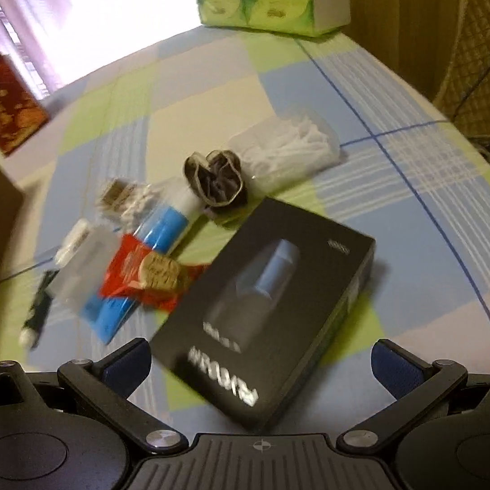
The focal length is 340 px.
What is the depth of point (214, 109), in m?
0.37
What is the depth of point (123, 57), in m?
0.54
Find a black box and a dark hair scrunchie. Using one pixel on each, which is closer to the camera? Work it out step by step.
Black box: at (271, 310), depth ≈ 18.5 cm
Dark hair scrunchie: at (218, 179), depth ≈ 25.0 cm
Depths: 18.5 < 25.0
Answer: black box
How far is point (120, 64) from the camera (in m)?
0.52
